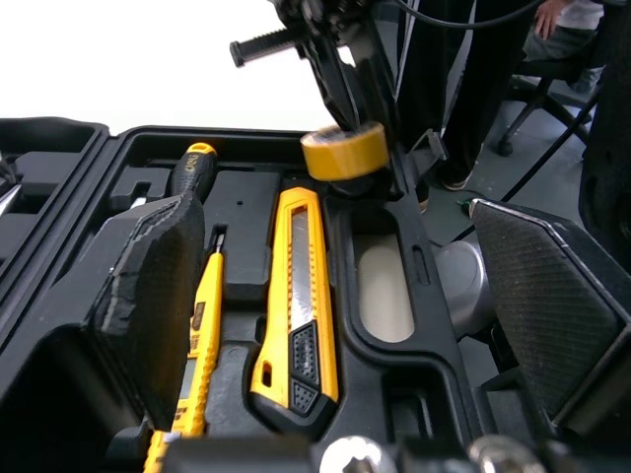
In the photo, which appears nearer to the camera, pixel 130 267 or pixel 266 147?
pixel 130 267

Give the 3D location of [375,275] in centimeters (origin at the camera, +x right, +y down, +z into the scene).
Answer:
(3.2, 2.2, 20.7)

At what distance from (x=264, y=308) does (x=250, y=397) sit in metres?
0.047

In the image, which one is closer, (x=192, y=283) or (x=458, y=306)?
(x=192, y=283)

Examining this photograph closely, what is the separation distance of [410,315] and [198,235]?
12.4cm

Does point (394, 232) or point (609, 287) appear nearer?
point (609, 287)

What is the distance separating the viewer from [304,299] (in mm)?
189

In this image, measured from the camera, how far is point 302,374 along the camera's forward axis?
0.527ft

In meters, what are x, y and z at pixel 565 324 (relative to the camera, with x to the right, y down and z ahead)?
(0.043, 0.016, 0.066)

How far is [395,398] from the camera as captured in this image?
0.170 metres

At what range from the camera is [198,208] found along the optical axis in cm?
9.4

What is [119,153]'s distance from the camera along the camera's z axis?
9.85 inches

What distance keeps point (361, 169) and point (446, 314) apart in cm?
9.1

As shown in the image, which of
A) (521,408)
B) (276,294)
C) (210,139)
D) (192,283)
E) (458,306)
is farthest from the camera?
(458,306)

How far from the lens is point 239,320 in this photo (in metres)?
0.190

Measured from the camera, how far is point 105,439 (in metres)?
0.063

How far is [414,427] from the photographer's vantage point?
16.3 centimetres

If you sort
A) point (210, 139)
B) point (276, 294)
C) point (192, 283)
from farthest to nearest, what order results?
point (210, 139)
point (276, 294)
point (192, 283)

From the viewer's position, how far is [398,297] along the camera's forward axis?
0.194m

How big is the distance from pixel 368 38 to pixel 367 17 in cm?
1.0

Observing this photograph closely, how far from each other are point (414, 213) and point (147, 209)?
0.174m

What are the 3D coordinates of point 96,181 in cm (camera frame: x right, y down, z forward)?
(-12.9, -3.1, 22.7)
